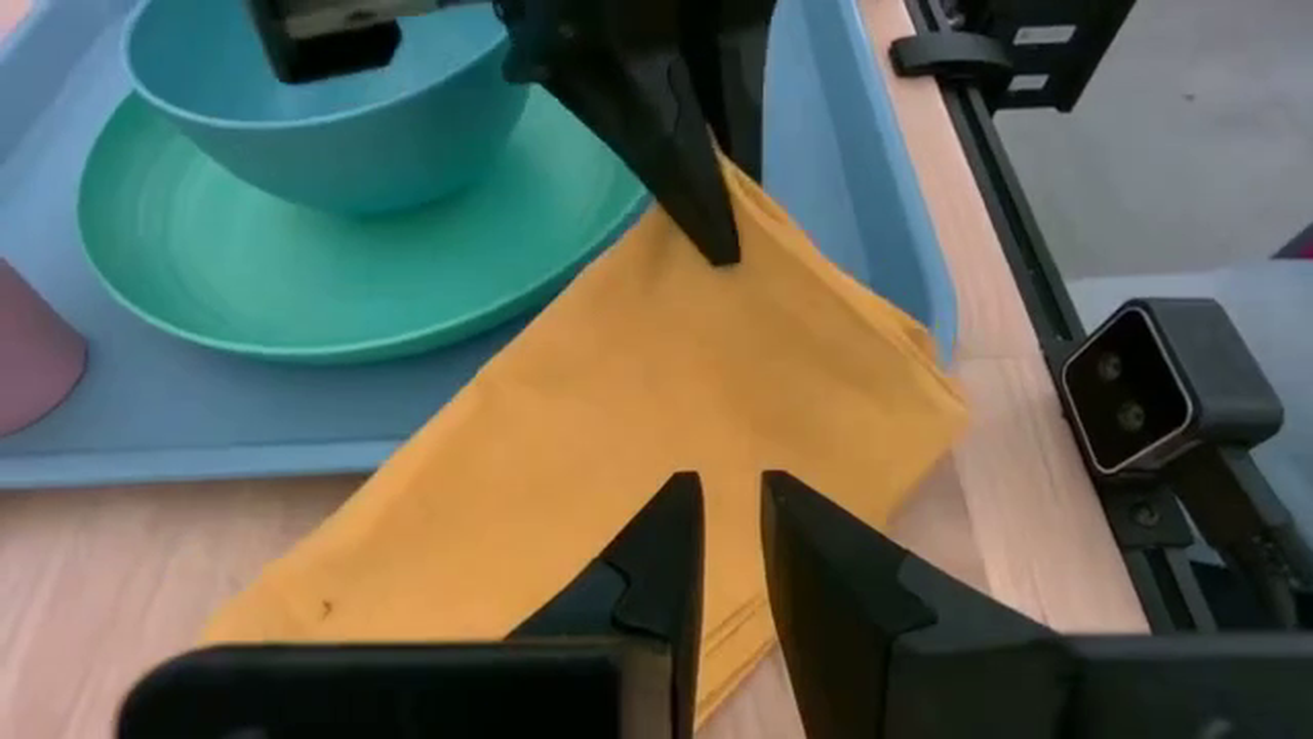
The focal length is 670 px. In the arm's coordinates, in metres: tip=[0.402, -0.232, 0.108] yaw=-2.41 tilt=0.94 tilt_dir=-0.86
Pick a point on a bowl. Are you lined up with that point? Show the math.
Bowl: pixel (362, 144)
Spot straight below the gripper: (690, 642)
Offset right in the picture ≈ -0.107 m
Offset up in the picture ≈ 0.137 m
Picture right, in the arm's axes = (cos(yaw), sin(yaw)) = (cos(-2.41), sin(-2.41)) = (-0.744, -0.668)
Picture up, in the arm's axes = (-sin(yaw), cos(yaw)) = (0.668, -0.744)
Move = offset right × picture right + offset up × picture up = -0.107 × (-0.744, -0.668) + 0.137 × (0.668, -0.744) = (0.171, -0.030) m
Target = tip + move = (0.402, -0.232) + (0.171, -0.030) = (0.573, -0.262) m
Length of the move = √(0.171² + (-0.030)²) = 0.174 m
Lined up (within 0.02 m)? 0.174 ≥ 0.02, so no
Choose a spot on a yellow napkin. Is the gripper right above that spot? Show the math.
Yellow napkin: pixel (741, 370)
Spot straight below the gripper: (690, 642)
Offset right in the picture ≈ 0.014 m
Offset up in the picture ≈ 0.060 m
Picture right, in the arm's axes = (cos(yaw), sin(yaw)) = (cos(-2.41), sin(-2.41)) = (-0.744, -0.668)
Picture up, in the arm's axes = (-sin(yaw), cos(yaw)) = (0.668, -0.744)
Move = offset right × picture right + offset up × picture up = 0.014 × (-0.744, -0.668) + 0.060 × (0.668, -0.744) = (0.030, -0.054) m
Target = tip + move = (0.402, -0.232) + (0.030, -0.054) = (0.432, -0.286) m
Length of the move = √(0.030² + (-0.054)²) = 0.062 m
Lined up (within 0.02 m)? 0.062 ≥ 0.02, so no
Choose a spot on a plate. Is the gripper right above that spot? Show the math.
Plate: pixel (275, 280)
Spot straight below the gripper: (690, 642)
Offset right in the picture ≈ -0.171 m
Offset up in the picture ≈ 0.146 m
Picture right, in the arm's axes = (cos(yaw), sin(yaw)) = (cos(-2.41), sin(-2.41)) = (-0.744, -0.668)
Picture up, in the arm's axes = (-sin(yaw), cos(yaw)) = (0.668, -0.744)
Move = offset right × picture right + offset up × picture up = -0.171 × (-0.744, -0.668) + 0.146 × (0.668, -0.744) = (0.225, 0.006) m
Target = tip + move = (0.402, -0.232) + (0.225, 0.006) = (0.627, -0.226) m
Length of the move = √(0.225² + 0.006²) = 0.225 m
Lined up (within 0.02 m)? 0.225 ≥ 0.02, so no
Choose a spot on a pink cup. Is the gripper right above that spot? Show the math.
Pink cup: pixel (44, 347)
Spot straight below the gripper: (690, 642)
Offset right in the picture ≈ -0.235 m
Offset up in the picture ≈ 0.098 m
Picture right, in the arm's axes = (cos(yaw), sin(yaw)) = (cos(-2.41), sin(-2.41)) = (-0.744, -0.668)
Picture up, in the arm's axes = (-sin(yaw), cos(yaw)) = (0.668, -0.744)
Move = offset right × picture right + offset up × picture up = -0.235 × (-0.744, -0.668) + 0.098 × (0.668, -0.744) = (0.240, 0.084) m
Target = tip + move = (0.402, -0.232) + (0.240, 0.084) = (0.642, -0.148) m
Length of the move = √(0.240² + 0.084²) = 0.254 m
Lined up (within 0.02 m)? 0.254 ≥ 0.02, so no
